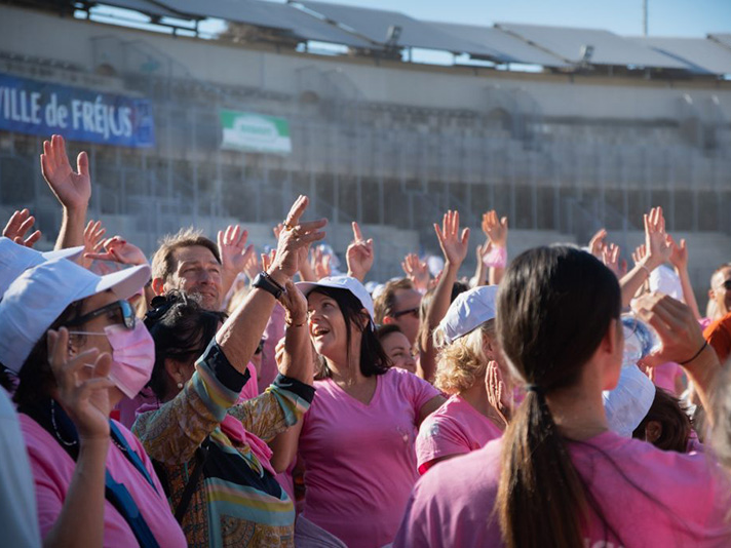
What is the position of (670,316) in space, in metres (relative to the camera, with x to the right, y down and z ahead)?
(0.74, 0.10, 2.45)

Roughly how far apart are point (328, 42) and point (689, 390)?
27513 millimetres

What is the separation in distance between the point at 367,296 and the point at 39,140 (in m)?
21.2

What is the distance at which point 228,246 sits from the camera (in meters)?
6.38

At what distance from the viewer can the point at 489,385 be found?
3.21 meters

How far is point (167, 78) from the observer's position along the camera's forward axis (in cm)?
2797

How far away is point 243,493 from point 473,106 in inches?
1302

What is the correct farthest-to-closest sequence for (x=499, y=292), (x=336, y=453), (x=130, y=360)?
(x=336, y=453), (x=130, y=360), (x=499, y=292)

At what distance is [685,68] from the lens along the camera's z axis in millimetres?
38101

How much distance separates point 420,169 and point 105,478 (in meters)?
30.4

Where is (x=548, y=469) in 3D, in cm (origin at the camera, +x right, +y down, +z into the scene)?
(39, 42, 214)

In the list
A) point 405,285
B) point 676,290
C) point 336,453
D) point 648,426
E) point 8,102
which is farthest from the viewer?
point 8,102

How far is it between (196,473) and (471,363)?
126 cm

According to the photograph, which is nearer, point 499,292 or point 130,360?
point 499,292

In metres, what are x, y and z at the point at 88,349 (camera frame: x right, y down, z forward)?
(-0.74, 0.20, 2.67)

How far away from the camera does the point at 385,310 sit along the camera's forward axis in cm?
698

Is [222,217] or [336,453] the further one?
[222,217]

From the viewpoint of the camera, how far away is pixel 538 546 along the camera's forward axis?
212cm

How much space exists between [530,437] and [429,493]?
307 millimetres

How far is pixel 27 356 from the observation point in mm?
2661

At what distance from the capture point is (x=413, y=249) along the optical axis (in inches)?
1201

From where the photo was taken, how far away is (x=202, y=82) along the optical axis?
2920 cm
